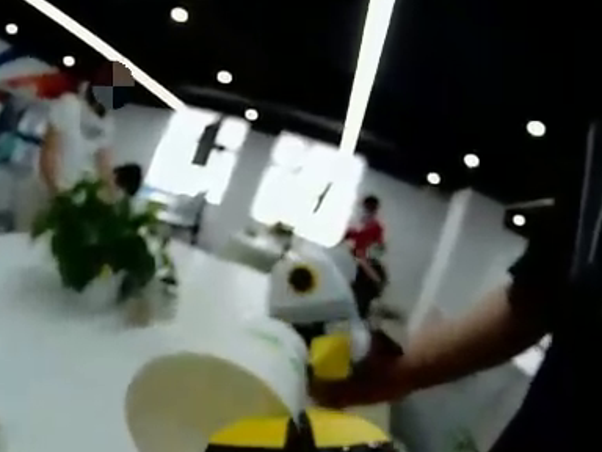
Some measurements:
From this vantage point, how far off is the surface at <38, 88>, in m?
The surface at <38, 88> sits about 3.693m away.

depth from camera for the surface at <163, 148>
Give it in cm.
It's roughly 533.4cm from the lens.

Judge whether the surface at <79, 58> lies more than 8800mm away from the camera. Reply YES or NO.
NO

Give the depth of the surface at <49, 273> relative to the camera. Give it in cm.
I'd estimate 79.1cm.

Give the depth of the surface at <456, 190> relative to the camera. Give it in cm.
Somewhere near 512.3cm.

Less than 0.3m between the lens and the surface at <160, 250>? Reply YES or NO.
NO

